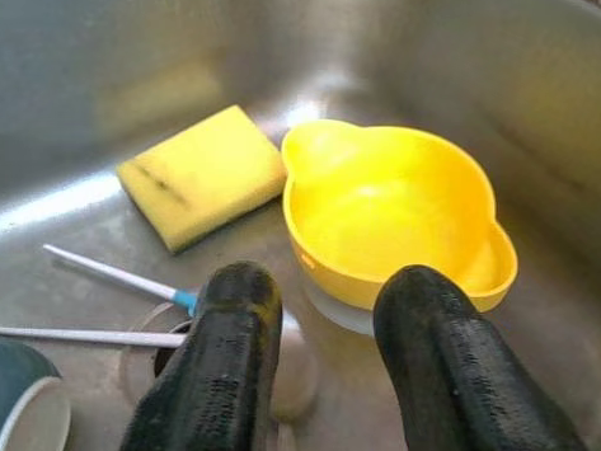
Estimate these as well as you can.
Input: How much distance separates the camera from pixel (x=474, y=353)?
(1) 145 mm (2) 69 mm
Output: 2
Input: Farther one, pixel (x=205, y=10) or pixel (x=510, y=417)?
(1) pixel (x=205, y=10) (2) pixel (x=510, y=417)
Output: 1
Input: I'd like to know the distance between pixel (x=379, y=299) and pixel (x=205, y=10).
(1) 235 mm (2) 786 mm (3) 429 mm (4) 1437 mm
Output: 1
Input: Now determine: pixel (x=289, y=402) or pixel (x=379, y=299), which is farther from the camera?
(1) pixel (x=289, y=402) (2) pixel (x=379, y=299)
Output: 1
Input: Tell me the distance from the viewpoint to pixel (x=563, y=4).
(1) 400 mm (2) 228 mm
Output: 2
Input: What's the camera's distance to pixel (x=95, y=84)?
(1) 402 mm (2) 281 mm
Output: 2
